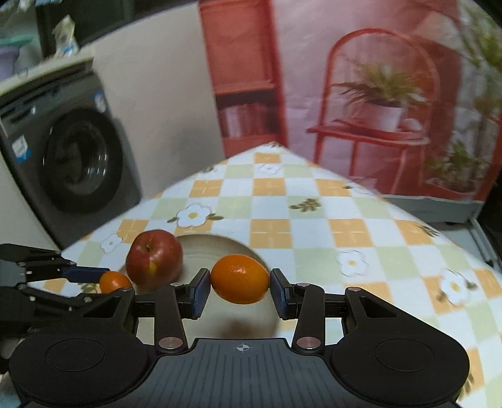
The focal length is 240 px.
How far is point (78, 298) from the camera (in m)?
0.156
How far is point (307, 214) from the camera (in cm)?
33.6
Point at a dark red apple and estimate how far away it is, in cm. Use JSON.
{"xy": [154, 261], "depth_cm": 22.5}
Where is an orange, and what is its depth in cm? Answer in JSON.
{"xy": [239, 279], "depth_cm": 13.8}
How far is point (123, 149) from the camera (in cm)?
114.9
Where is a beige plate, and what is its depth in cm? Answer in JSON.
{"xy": [222, 319], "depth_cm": 22.3}
